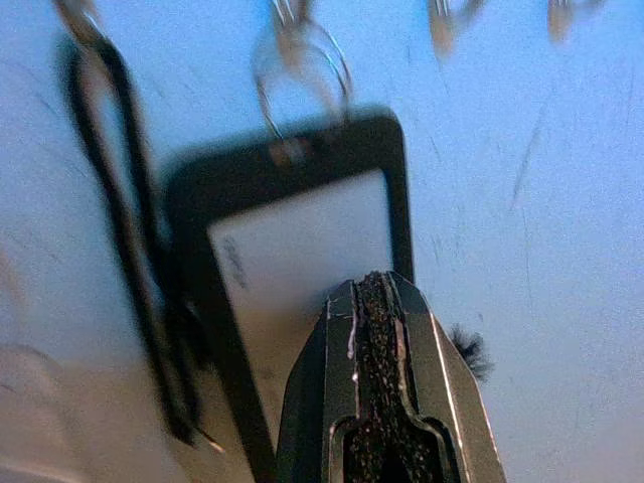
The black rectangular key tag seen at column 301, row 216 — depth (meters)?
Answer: 0.101 meters.
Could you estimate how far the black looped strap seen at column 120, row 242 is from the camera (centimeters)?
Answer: 9.1 centimeters.
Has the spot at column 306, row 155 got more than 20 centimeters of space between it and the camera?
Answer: No.
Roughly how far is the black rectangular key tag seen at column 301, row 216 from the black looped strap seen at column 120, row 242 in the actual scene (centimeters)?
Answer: 4.2 centimeters.
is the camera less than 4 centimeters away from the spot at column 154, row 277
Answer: No.
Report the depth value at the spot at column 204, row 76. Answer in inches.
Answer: 3.5 inches.
